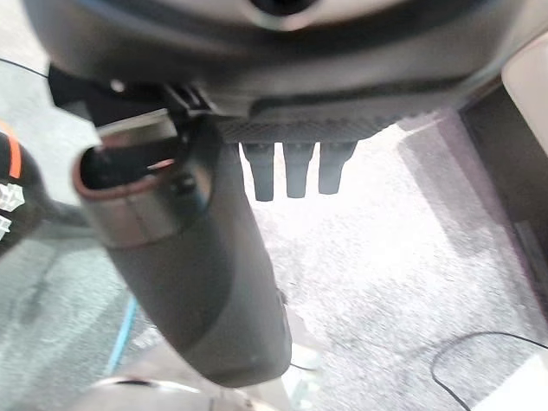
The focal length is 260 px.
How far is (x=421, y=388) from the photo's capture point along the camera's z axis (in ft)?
1.808

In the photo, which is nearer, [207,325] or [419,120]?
[207,325]

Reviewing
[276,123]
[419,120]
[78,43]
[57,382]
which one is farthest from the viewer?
[419,120]

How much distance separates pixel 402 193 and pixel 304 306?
361 millimetres

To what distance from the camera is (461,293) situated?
60.8 cm

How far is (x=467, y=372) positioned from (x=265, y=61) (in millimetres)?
786

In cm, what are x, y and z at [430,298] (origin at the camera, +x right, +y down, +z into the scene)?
(35.9, 21.3, 59.6)

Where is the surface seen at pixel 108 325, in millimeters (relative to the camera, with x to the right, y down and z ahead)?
(-326, 237, 508)

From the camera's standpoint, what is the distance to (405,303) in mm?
587

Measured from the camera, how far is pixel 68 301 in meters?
0.510

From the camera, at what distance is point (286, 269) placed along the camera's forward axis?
57.0cm

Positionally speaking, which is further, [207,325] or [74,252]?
[74,252]

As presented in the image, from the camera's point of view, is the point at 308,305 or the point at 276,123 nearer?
the point at 276,123

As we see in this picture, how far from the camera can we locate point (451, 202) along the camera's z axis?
0.654 metres

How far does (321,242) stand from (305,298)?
0.129 metres

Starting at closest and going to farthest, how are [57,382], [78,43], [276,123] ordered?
1. [78,43]
2. [276,123]
3. [57,382]

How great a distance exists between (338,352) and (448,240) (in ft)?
1.223

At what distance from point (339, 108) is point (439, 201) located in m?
0.713

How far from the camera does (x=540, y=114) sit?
45.4 cm

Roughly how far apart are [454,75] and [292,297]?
0.556 meters

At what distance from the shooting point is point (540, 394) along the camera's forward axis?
57.3 centimetres

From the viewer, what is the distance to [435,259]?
61.8 centimetres

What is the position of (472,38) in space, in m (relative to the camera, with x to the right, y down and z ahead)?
(0.034, -0.028, 0.045)
